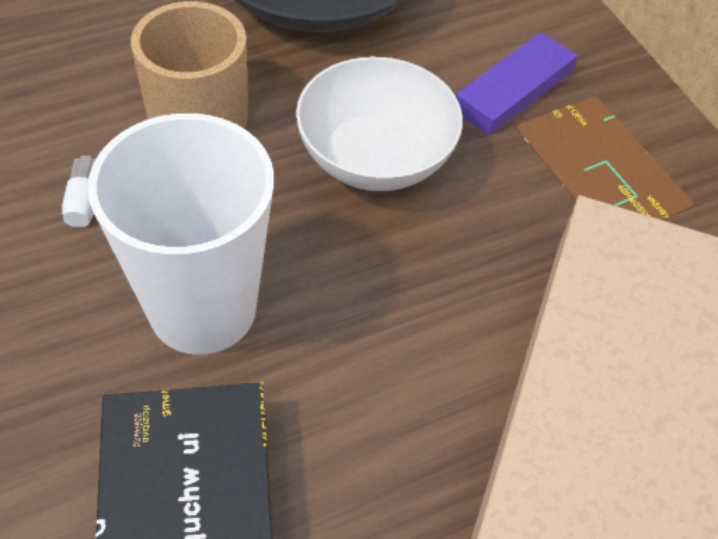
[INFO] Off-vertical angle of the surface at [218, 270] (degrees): 7
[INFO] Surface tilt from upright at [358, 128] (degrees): 90
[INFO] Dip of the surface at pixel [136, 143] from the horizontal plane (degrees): 83
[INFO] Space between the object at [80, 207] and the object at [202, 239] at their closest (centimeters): 4.7
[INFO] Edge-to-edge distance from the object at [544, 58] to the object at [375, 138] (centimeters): 2.4
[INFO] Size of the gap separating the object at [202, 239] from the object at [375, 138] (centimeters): 5.3
